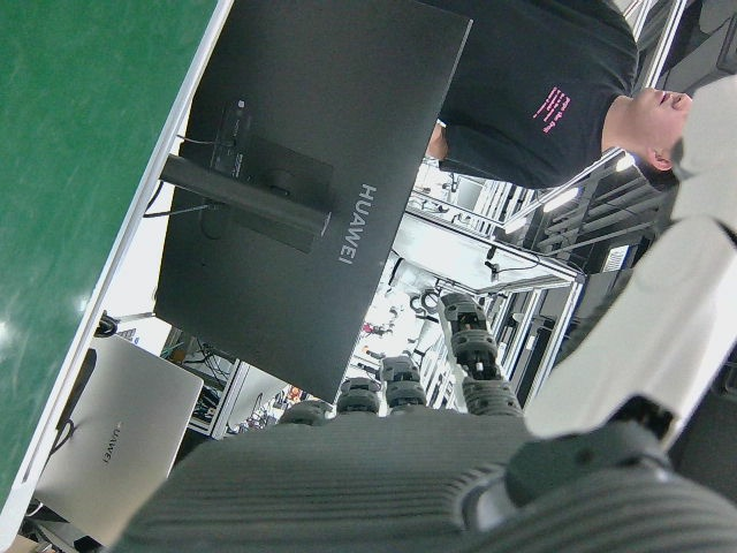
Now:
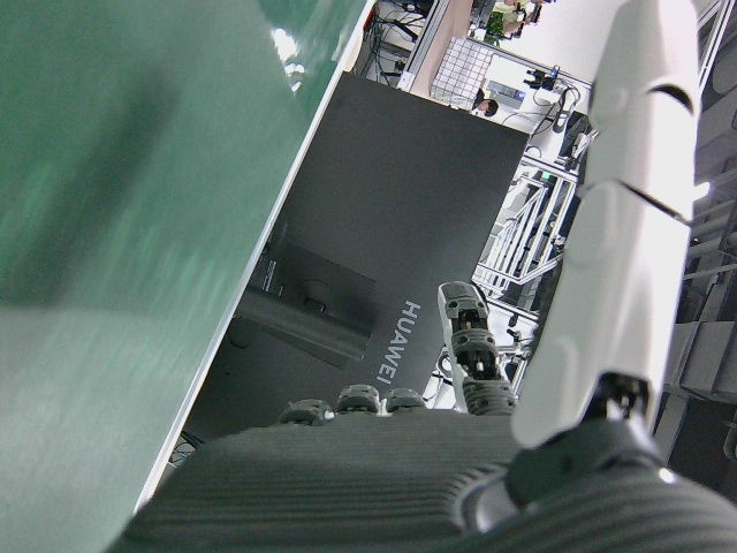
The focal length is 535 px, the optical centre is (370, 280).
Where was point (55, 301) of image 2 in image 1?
out of view
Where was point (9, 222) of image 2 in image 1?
out of view
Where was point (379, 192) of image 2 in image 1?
[335, 81]
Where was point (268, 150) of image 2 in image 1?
out of view
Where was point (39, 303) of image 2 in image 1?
out of view
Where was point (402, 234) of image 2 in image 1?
[357, 120]
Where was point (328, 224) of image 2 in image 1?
[289, 114]
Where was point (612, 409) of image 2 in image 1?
on the gripper
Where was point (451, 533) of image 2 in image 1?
on the gripper
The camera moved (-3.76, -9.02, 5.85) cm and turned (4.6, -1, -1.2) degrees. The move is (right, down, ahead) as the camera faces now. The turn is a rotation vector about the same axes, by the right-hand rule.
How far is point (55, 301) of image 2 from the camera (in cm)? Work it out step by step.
Same point in image 1: out of view, so can't triangulate
Depth by eye ~ 13.0 cm
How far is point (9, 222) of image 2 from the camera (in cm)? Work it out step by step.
Same point in image 1: out of view, so can't triangulate
Depth by eye ~ 10.6 cm
